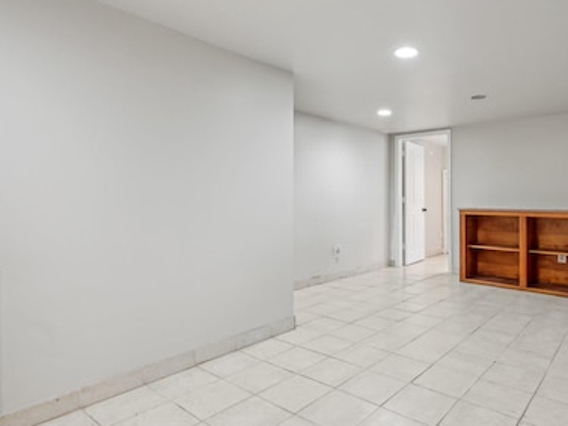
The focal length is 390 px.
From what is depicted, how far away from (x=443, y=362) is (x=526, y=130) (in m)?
3.75

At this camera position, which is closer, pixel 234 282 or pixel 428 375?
pixel 428 375

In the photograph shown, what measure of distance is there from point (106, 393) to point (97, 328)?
0.40 meters

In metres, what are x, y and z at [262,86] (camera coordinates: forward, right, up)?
(3.36, -0.15, 1.09)

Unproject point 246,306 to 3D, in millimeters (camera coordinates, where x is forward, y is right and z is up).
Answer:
(3345, -260, -746)

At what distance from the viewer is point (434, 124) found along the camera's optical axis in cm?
552

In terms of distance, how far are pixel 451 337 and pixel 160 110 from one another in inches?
113

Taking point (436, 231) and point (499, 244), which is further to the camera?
point (436, 231)

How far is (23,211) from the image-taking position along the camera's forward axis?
236 centimetres

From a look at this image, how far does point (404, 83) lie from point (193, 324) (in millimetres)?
2806

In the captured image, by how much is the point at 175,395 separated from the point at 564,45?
357cm

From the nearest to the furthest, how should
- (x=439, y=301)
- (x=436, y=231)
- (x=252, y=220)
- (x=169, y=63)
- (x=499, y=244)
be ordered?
(x=169, y=63) → (x=252, y=220) → (x=439, y=301) → (x=499, y=244) → (x=436, y=231)

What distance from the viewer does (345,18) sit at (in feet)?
7.85

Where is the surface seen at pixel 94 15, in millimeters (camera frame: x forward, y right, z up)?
(2515, -1080, 1180)

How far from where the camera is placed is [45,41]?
7.79 feet

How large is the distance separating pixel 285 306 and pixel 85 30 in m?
2.51

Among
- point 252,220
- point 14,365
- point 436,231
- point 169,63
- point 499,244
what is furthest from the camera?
point 436,231

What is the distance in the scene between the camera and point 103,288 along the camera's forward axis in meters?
2.63

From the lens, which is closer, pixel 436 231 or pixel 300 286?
pixel 300 286

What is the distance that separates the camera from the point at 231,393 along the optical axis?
102 inches

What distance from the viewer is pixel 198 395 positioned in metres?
2.60

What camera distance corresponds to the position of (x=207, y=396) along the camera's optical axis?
2.57 meters

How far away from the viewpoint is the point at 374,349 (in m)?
3.05
